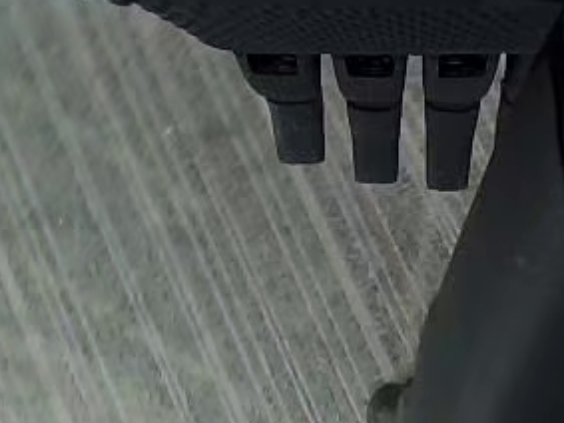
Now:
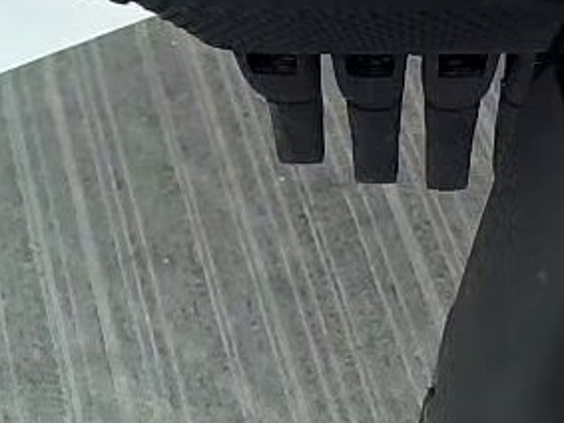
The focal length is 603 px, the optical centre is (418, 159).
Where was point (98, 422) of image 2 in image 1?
[17, 379]
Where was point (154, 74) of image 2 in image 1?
[24, 29]
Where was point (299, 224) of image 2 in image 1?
[194, 174]
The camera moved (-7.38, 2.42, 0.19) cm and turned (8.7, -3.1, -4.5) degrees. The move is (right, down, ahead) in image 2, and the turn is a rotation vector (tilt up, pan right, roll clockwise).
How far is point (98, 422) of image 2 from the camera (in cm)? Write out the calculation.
Same point in image 1: (17, 379)
Lens distortion: small
Without the rotation = (17, 379) rotated by (-8.7, 3.1, 4.5) degrees = (19, 446)
Parallax in x = 19 − 98 = -79 px
Pixels from centre = 19 − 418 = -399 px
Depth = (focal length × move right − pixels from centre × move ahead) / parallax = (603 × (-7.38) − (-399) × 0.19) / (-79) = (-4450.14 − (-75.81)) / (-79) = -4374.33 / (-79) = 55.4 cm
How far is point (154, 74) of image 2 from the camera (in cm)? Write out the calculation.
Same point in image 1: (24, 29)
Lens distortion: small
Without the rotation = (24, 29) rotated by (-8.7, 3.1, 4.5) degrees = (85, 98)
Parallax in x = 85 − 154 = -69 px
Pixels from centre = 85 − 418 = -333 px
Depth = (focal length × move right − pixels from centre × move ahead) / parallax = (603 × (-7.38) − (-333) × 0.19) / (-69) = (-4450.14 − (-63.27)) / (-69) = -4386.87 / (-69) = 63.6 cm
